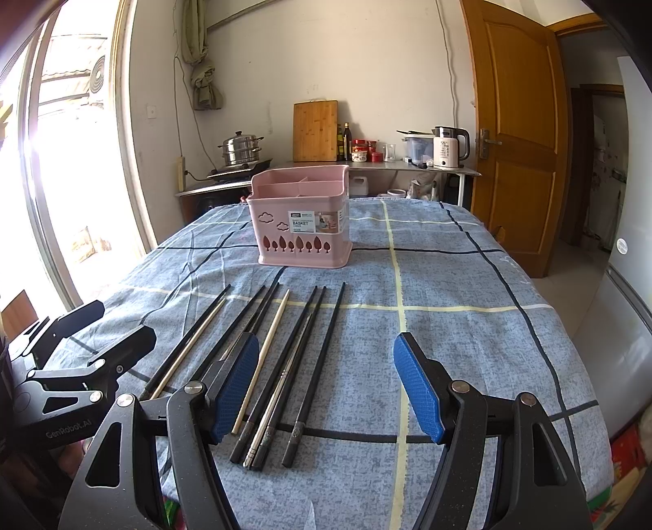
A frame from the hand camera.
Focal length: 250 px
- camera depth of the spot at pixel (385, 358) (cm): 22
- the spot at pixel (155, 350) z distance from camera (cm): 24
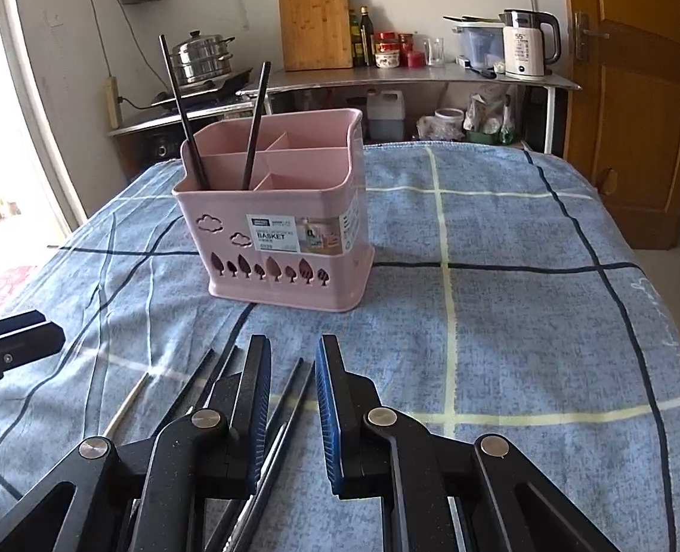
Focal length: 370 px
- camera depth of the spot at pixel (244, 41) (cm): 141
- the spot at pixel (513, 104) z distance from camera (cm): 132
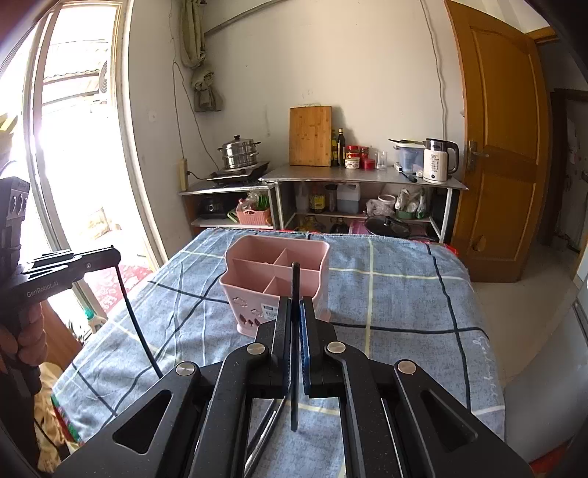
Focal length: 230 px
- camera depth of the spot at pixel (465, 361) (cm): 24
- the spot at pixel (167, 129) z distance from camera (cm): 122
